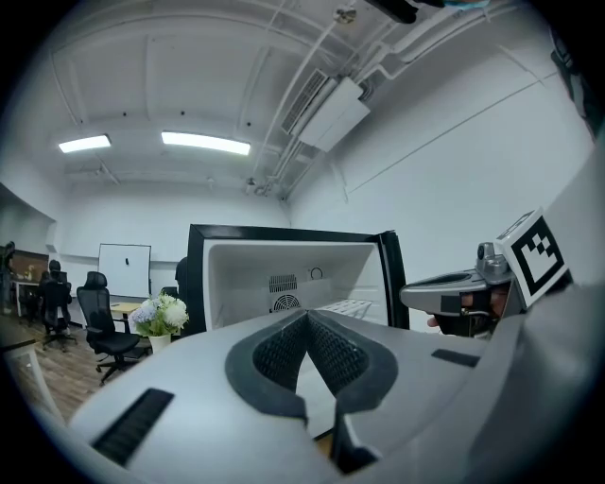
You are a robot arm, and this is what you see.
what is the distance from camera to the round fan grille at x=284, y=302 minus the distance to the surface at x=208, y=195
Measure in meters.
Roughly -2.17 m
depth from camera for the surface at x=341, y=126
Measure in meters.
Roughly 1.52 m
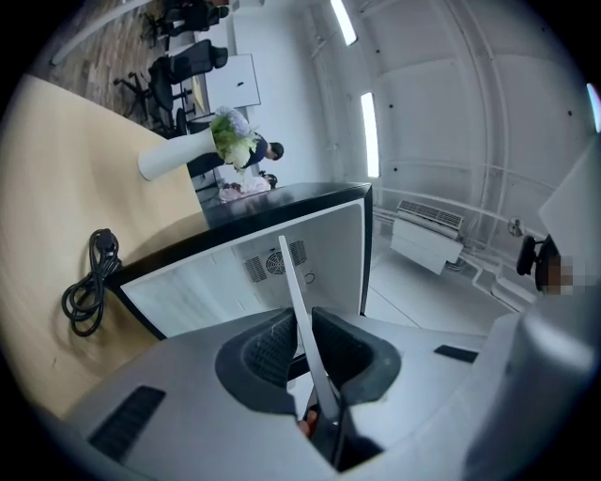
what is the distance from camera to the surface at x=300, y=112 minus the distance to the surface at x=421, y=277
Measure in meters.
Roughly 0.58 m
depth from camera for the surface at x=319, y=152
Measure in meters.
Roughly 2.79 m
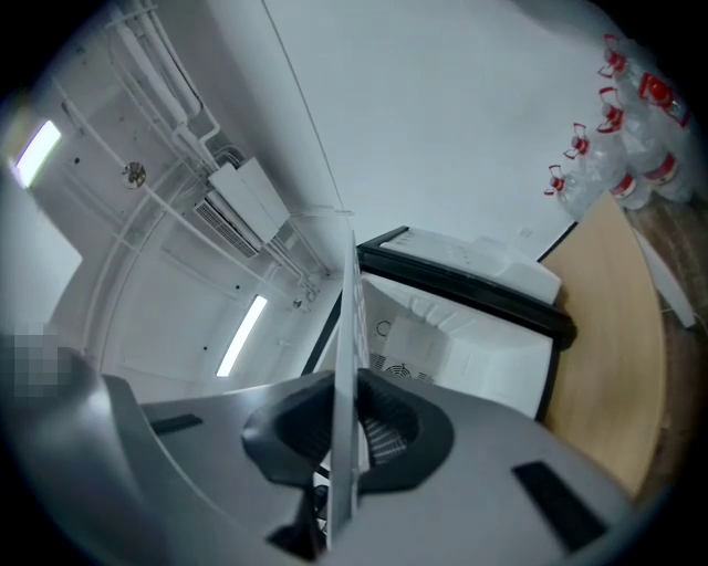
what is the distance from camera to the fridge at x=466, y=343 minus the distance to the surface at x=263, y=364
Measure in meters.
Roughly -2.26 m
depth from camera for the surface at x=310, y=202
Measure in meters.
Roughly 1.98 m
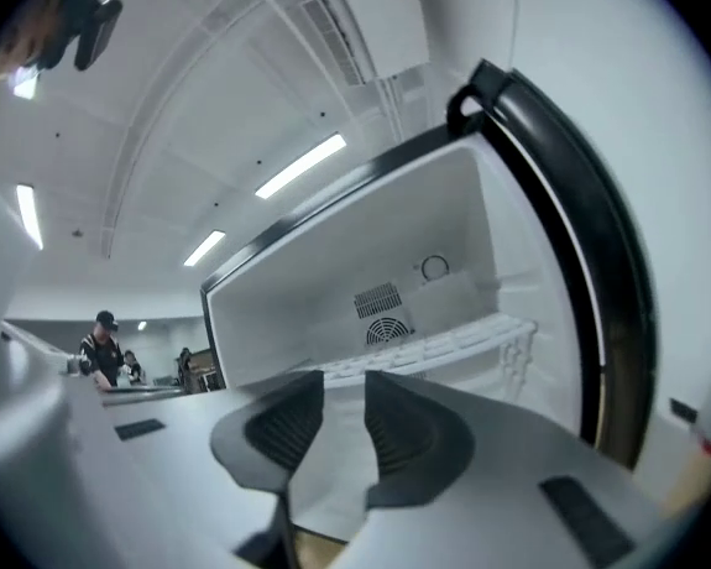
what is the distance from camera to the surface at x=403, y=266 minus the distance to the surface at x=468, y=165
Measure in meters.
Roughly 0.21 m
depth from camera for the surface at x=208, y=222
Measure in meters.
Roughly 2.62 m
